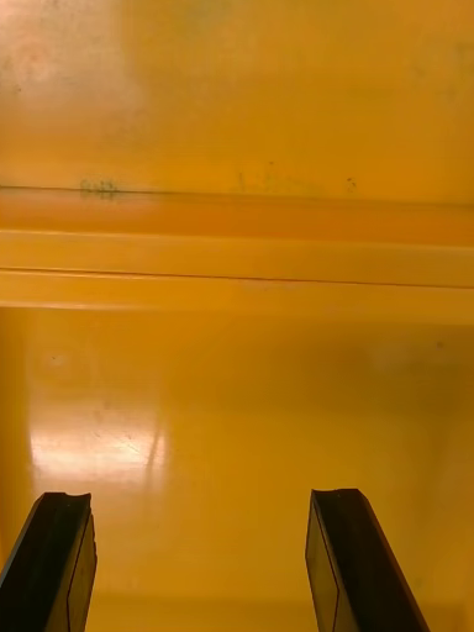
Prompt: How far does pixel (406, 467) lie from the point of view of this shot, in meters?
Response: 0.296 m

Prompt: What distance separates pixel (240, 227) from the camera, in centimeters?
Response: 18.7 cm

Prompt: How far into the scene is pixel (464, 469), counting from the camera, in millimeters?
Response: 299 mm

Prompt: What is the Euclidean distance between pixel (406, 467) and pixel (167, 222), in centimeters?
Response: 20.8 cm

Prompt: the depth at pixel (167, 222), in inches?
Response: 7.4 in

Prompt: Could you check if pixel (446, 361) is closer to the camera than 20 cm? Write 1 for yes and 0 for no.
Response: 0

